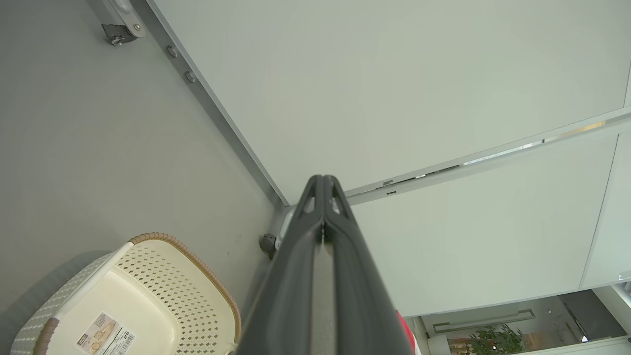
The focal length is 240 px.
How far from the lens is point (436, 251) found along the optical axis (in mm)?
1072

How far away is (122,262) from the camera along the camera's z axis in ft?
1.371

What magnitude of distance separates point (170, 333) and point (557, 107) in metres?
1.157

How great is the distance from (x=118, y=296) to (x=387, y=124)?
2.544ft

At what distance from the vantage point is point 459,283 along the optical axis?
1192 mm

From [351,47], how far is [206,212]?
61.2 centimetres

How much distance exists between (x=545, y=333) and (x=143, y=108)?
607.0cm

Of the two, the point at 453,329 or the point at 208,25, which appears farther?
the point at 453,329

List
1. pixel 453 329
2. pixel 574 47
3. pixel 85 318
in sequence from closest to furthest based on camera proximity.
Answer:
pixel 85 318, pixel 574 47, pixel 453 329

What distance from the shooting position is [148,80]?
63.8 centimetres

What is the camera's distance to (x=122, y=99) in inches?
21.87

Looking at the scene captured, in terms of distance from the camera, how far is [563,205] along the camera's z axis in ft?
2.868

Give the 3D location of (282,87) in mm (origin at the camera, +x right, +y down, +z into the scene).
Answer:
(-99, -250, 728)

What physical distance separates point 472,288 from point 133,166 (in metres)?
1.518

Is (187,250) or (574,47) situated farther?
(574,47)

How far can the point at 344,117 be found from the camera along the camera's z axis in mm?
765

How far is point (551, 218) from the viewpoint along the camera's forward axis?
913 millimetres

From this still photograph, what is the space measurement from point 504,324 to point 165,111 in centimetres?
577.6

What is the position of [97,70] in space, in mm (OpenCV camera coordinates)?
(-487, -222, 519)

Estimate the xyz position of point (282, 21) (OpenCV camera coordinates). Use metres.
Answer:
(-0.087, -0.389, 0.630)

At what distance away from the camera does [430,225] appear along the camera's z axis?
0.987m

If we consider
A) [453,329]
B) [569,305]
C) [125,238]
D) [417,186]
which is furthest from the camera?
[453,329]

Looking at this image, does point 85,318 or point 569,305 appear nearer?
point 85,318
